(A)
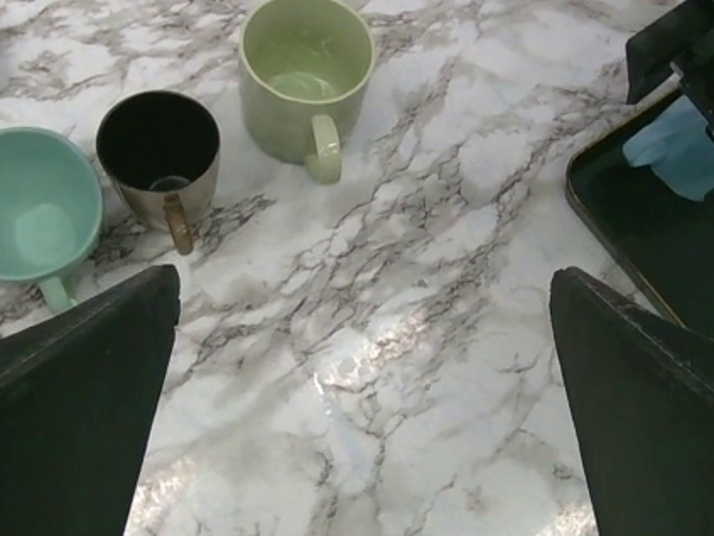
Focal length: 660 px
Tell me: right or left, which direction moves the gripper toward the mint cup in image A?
left
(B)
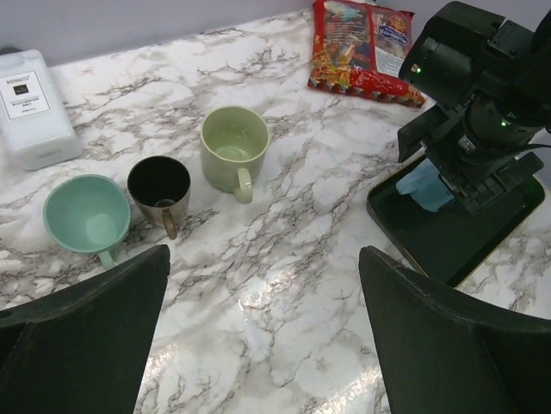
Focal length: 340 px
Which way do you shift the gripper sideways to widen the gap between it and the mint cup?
right
